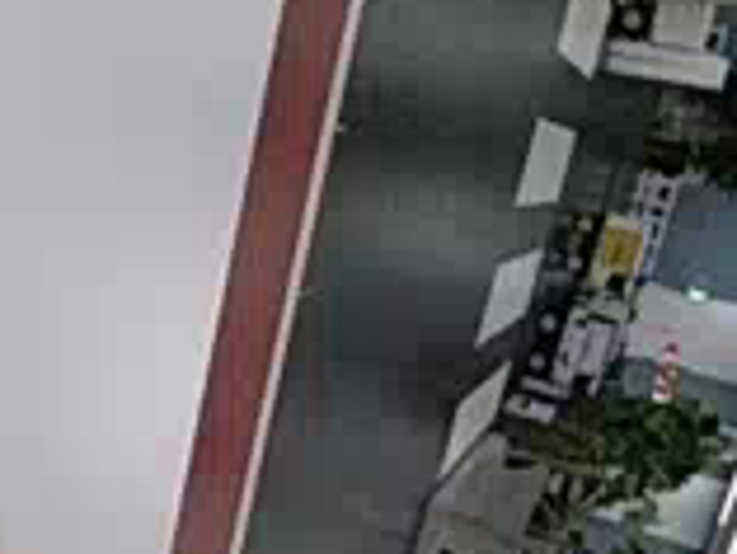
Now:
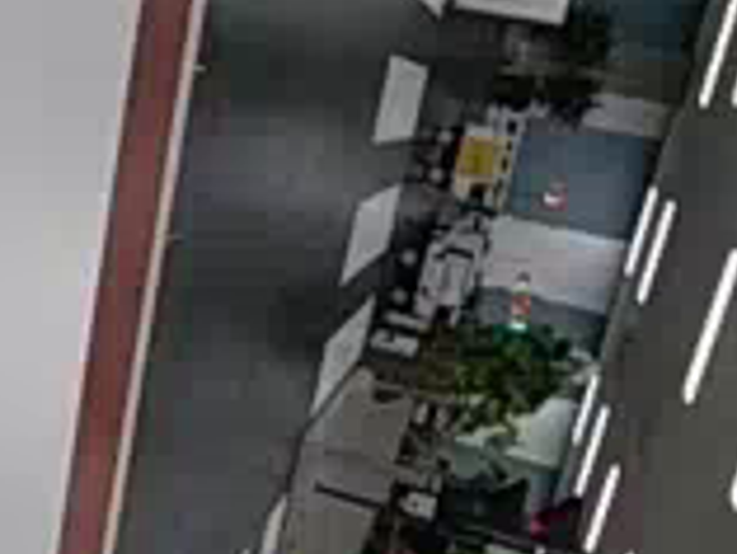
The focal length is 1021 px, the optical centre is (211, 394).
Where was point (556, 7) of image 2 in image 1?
[716, 72]
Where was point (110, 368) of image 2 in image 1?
[236, 418]
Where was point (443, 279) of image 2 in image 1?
[584, 346]
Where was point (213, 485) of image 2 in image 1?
[334, 542]
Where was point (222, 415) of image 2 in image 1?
[347, 472]
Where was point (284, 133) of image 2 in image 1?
[423, 193]
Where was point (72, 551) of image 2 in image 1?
out of view
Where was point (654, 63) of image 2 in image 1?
out of view
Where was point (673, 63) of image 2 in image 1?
out of view
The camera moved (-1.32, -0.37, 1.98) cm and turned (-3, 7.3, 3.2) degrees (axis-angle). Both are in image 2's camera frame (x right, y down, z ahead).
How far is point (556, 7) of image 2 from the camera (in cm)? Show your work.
In image 1: (716, 72)
Lens distortion: small
Corrected for the turn = (716, 72) rotated by (3, -7.3, -3.2) degrees = (551, 7)
Parallax in x = 551 − 556 = -5 px, too small to triangulate
Estimated depth ≈ 816.0 cm
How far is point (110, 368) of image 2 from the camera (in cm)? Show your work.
In image 1: (236, 418)
Lens distortion: small
Corrected for the turn = (236, 418) rotated by (3, -7.3, -3.2) degrees = (105, 367)
Parallax in x = 105 − 110 = -5 px, too small to triangulate
Estimated depth ≈ 312.3 cm
